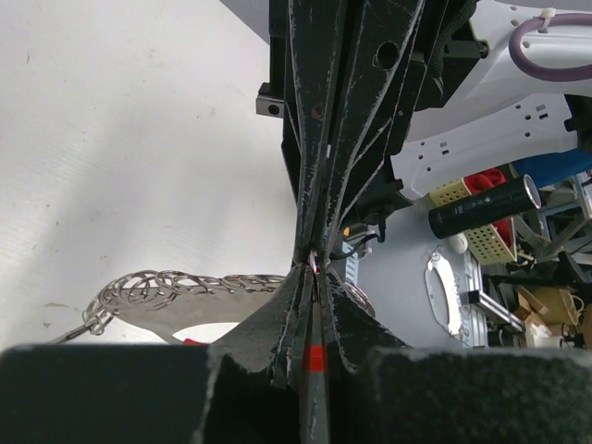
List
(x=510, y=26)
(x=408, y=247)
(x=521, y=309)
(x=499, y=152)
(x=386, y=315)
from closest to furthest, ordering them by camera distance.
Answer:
(x=510, y=26) → (x=499, y=152) → (x=386, y=315) → (x=408, y=247) → (x=521, y=309)

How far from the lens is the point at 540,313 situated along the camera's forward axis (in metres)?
3.609

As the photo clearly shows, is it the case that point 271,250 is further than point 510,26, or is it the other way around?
point 271,250

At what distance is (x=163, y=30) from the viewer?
512 mm

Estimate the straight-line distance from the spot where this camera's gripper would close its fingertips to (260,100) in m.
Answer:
0.111

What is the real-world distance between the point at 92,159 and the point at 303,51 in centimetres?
31.6

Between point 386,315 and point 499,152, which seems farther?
point 386,315

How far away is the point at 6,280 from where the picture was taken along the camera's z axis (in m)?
0.319

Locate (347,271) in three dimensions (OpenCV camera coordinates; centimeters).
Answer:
(7.8, 7.5, 60.5)

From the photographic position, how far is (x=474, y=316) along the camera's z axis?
34.66 inches

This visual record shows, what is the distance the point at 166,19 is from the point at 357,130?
47.3cm

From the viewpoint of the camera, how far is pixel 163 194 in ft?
1.431

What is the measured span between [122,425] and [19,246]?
367mm

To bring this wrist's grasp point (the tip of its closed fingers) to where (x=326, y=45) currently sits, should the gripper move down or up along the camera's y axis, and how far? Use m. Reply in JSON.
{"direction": "up", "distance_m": 0.086}

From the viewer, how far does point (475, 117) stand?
1.485 feet

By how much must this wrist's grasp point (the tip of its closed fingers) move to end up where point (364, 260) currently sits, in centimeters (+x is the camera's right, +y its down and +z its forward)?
(10.6, 4.3, 50.4)

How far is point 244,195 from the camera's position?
515 millimetres

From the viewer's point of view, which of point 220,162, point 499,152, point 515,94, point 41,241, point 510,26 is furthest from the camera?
point 220,162

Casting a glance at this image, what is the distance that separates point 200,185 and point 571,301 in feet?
13.056

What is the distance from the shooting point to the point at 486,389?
3.0 centimetres

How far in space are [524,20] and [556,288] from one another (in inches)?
153.72

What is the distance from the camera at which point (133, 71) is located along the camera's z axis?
0.462 m

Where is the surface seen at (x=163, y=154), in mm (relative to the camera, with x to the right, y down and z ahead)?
(-146, -75, 453)

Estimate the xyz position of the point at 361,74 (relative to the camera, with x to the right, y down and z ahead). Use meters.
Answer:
(0.025, -0.055, 0.150)

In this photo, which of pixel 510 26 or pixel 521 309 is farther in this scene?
pixel 521 309

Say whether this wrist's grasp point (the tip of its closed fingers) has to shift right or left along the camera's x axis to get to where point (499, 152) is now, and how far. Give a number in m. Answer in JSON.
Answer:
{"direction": "right", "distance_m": 0.227}

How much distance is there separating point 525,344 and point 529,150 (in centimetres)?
78.9
